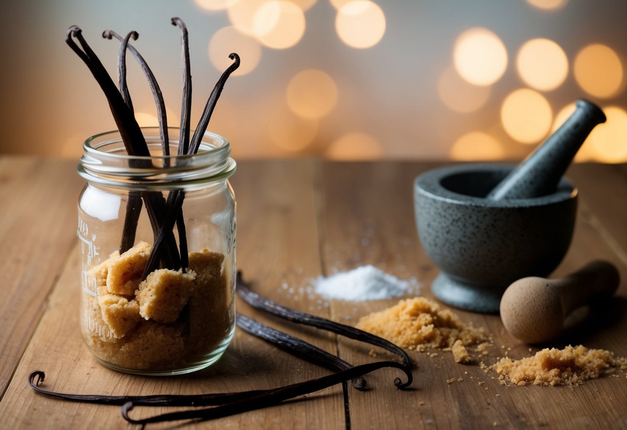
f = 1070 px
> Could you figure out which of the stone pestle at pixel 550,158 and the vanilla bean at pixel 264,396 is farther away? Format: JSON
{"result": "stone pestle"}
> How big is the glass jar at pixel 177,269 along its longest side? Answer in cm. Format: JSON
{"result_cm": 13.8}
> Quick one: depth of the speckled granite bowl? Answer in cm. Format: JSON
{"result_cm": 68.3}
